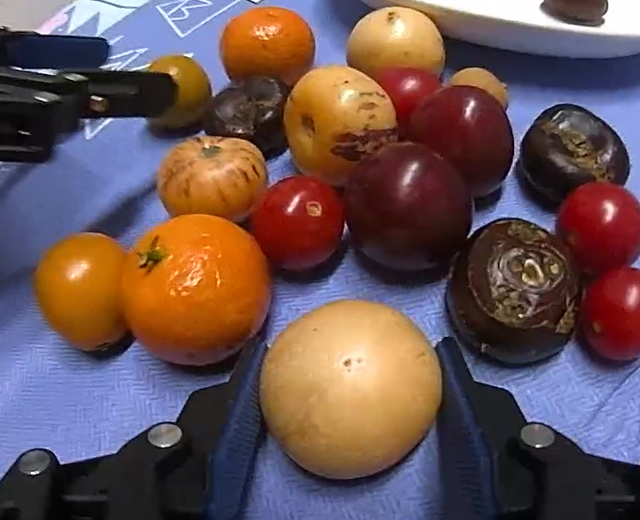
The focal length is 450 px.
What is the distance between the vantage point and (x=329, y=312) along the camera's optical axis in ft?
0.355

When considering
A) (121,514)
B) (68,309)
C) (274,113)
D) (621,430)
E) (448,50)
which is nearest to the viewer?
(121,514)

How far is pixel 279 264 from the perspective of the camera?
0.143 metres

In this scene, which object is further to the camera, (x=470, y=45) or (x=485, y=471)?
(x=470, y=45)

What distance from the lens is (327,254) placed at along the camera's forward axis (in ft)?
0.463

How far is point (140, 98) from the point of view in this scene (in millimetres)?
155

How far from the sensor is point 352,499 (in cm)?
10.7

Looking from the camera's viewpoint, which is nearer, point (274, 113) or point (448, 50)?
point (274, 113)

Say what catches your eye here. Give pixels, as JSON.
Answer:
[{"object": "white dish", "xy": [635, 28]}]

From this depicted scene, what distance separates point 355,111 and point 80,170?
0.155 meters

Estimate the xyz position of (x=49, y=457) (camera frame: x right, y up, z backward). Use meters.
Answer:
(-0.051, -0.037, -0.067)

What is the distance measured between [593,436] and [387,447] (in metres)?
0.062

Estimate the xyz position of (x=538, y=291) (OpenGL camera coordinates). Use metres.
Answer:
(0.058, -0.009, -0.110)

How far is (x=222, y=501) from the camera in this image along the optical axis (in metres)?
0.071

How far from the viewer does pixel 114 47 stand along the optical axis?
0.983ft

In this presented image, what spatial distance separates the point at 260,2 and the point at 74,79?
0.220 meters

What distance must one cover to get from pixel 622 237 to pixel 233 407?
0.383 feet

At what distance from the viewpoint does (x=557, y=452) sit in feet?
0.220
